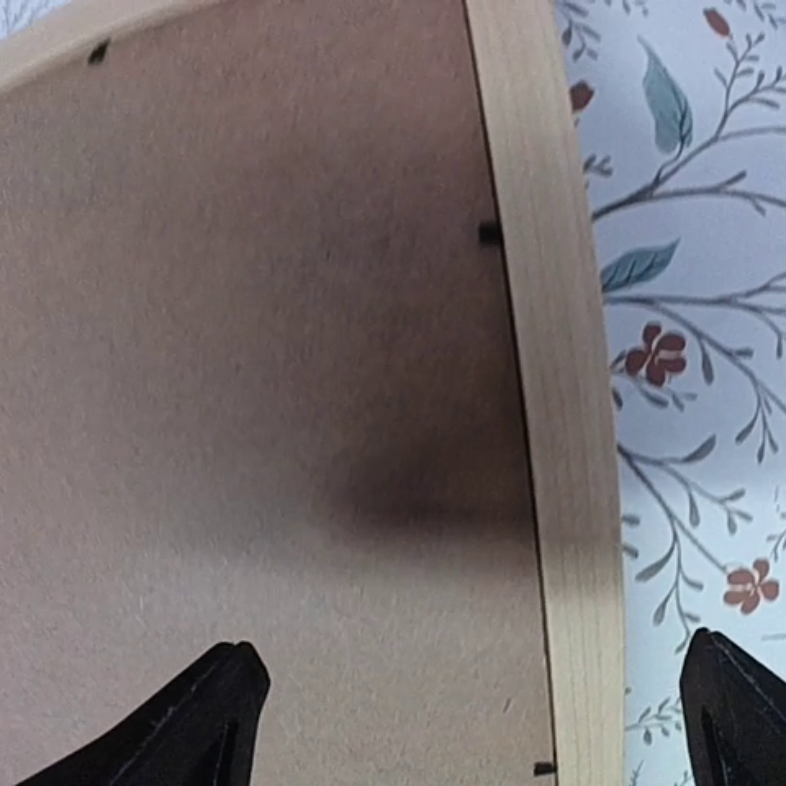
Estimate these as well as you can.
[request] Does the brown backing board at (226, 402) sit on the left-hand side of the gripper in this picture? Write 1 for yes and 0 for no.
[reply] 1
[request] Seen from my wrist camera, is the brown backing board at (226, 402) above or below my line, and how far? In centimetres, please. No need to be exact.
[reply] up 3 cm
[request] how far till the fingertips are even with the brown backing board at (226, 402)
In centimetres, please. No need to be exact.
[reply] 4 cm
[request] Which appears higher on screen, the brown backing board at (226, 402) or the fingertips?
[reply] the brown backing board at (226, 402)
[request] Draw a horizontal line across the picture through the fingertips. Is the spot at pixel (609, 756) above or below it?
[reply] below
